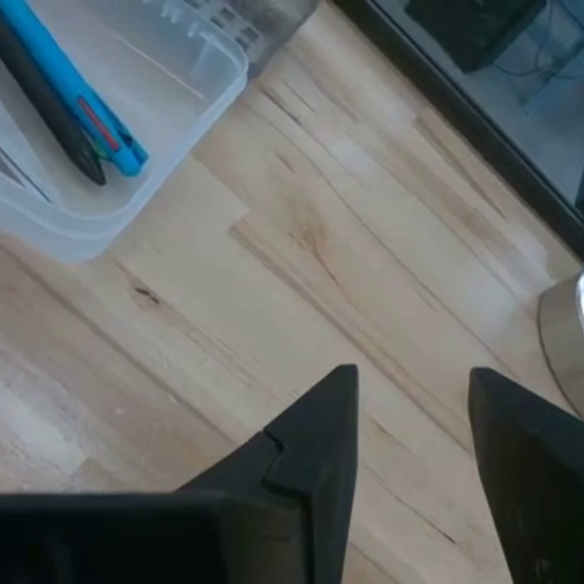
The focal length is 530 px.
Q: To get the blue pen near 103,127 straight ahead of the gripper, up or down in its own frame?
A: up
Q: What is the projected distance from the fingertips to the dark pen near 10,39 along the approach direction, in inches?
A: 5.4
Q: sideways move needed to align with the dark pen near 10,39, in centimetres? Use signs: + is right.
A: -15.4
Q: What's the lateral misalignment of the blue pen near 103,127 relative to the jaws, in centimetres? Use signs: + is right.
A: -11.8
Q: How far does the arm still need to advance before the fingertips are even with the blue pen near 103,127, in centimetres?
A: 12.5
